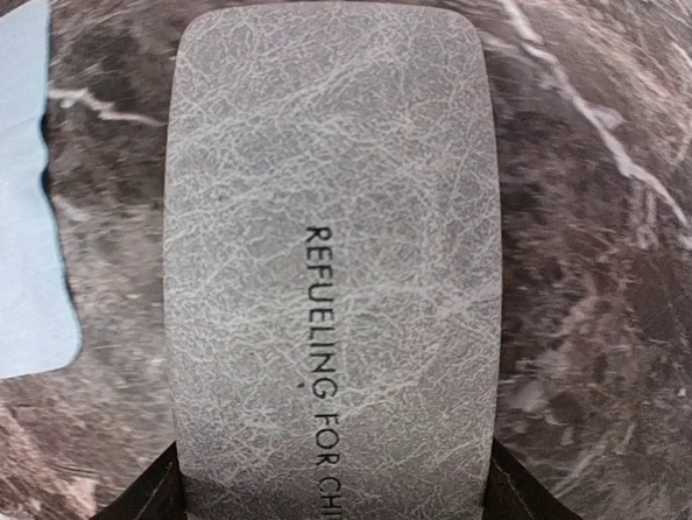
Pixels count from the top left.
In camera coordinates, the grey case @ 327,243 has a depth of 6.7 centimetres.
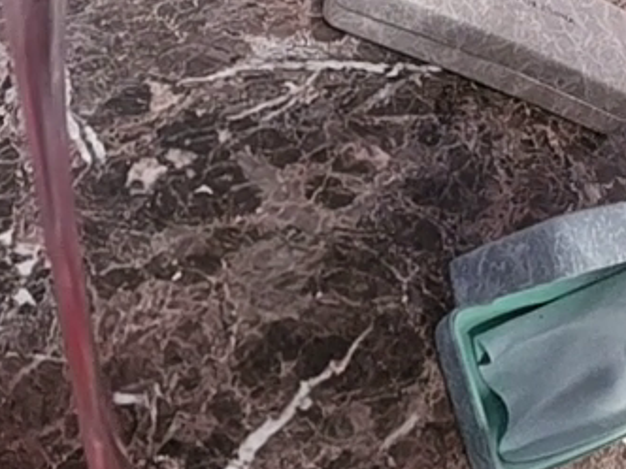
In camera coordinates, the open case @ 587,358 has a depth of 23.7 centimetres.
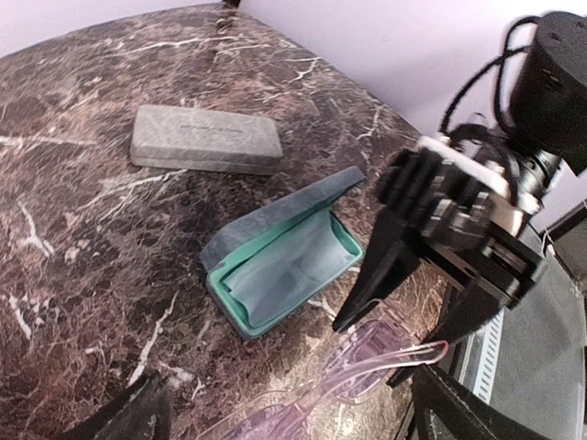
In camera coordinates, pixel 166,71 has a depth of 40.0 centimetres.
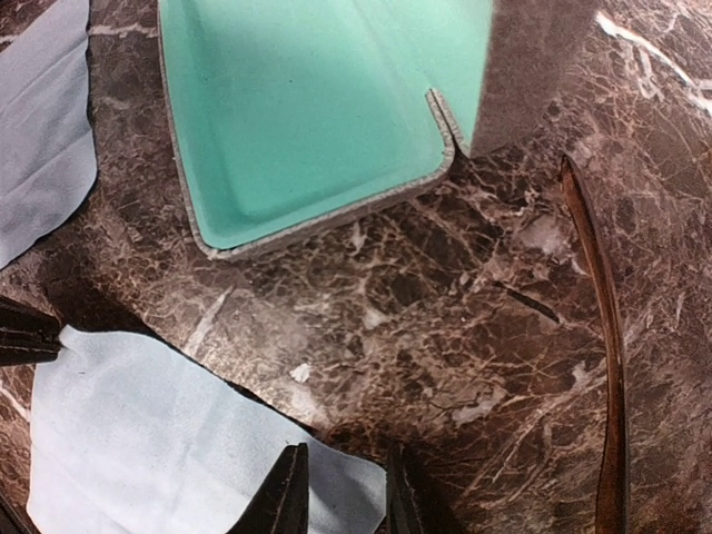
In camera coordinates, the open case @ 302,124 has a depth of 10.3 centimetres.
